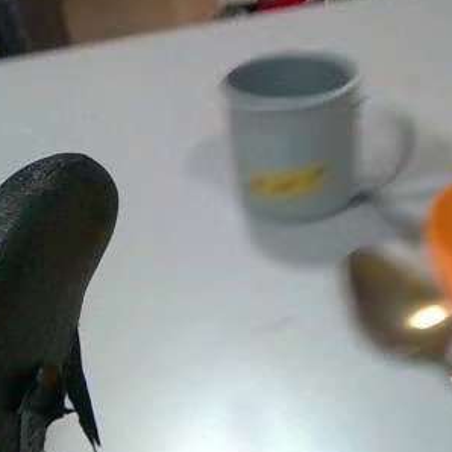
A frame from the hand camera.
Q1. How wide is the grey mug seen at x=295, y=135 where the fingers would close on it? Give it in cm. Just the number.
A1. 7.4

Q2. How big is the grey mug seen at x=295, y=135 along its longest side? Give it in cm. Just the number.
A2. 10.6

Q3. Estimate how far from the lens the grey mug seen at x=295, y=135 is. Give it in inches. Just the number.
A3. 13.3

